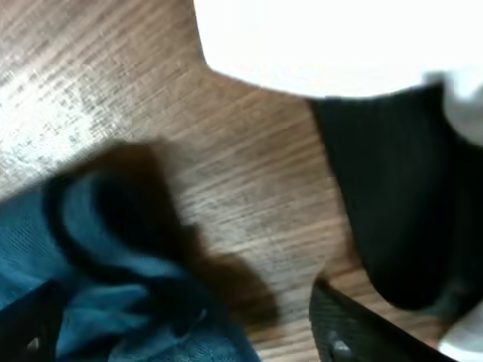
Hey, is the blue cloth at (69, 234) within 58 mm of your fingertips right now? Yes.
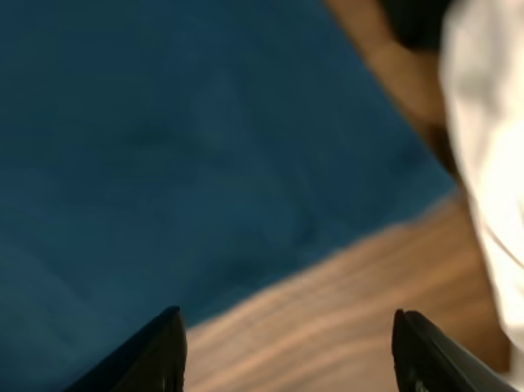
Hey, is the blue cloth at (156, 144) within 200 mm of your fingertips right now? Yes.
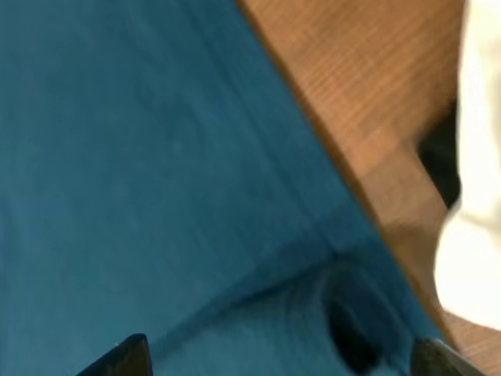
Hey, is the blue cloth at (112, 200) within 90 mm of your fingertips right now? No.
